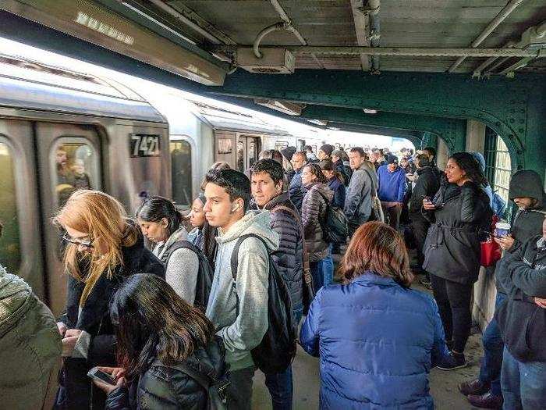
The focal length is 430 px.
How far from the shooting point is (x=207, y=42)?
4.23 meters

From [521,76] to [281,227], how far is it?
3.39 metres

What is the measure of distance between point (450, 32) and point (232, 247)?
8.65ft

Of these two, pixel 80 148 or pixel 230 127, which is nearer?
pixel 80 148

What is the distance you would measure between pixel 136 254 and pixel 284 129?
9958 millimetres

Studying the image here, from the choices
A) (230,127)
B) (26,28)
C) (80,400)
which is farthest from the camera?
(230,127)

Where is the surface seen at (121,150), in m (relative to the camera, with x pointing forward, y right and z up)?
(3.72, -1.32, 0.48)

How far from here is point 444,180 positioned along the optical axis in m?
4.64

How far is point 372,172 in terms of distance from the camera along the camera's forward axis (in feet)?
18.9

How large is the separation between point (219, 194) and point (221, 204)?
0.06 meters

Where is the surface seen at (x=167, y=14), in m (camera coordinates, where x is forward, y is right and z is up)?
(3.35, -0.83, 1.49)

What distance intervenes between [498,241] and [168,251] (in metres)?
2.22

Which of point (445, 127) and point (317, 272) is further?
point (445, 127)

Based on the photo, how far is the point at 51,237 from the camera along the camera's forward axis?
2922 millimetres

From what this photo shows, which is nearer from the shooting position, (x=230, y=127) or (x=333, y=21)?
(x=333, y=21)

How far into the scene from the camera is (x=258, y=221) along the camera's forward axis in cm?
224

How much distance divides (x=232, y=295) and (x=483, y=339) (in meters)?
2.09

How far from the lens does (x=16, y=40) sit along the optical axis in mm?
3266

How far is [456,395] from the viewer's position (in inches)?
138

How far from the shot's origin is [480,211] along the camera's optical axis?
3590 mm

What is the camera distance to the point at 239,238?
216cm

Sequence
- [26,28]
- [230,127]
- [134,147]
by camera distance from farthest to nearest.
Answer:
[230,127]
[134,147]
[26,28]

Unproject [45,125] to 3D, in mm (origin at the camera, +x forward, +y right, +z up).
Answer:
(2939, -1566, 548)
